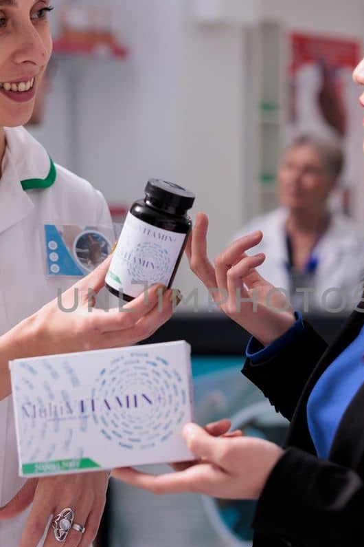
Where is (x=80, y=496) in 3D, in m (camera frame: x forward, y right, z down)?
(1.33, -0.13, 0.28)

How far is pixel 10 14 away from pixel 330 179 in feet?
11.7

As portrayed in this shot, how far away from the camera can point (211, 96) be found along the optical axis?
5.64m

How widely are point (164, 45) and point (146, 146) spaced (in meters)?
0.53

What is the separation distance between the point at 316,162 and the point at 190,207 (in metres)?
3.68

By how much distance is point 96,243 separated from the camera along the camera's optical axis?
4.64ft

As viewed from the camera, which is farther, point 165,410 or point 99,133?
point 99,133

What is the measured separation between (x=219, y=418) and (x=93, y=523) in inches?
45.6

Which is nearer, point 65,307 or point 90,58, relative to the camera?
point 65,307

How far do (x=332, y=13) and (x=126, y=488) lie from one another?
533cm

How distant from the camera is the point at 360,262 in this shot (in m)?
4.87

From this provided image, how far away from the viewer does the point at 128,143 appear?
570 cm

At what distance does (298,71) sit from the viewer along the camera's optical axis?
22.7ft

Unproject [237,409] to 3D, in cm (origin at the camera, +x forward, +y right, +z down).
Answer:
(249, 13, 32)

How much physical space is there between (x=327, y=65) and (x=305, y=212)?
265cm

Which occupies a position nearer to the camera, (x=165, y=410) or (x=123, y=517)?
(x=165, y=410)

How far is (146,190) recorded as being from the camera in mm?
1057

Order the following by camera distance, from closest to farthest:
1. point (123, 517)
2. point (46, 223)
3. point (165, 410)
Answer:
point (165, 410), point (46, 223), point (123, 517)

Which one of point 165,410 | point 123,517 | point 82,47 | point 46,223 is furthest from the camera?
point 82,47

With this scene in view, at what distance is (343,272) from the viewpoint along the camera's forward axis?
4717 mm

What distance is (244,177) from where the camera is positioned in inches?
246

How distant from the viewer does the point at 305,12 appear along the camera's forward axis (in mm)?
7053

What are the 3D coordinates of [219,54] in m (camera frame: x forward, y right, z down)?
(5.65, 0.20, -1.16)
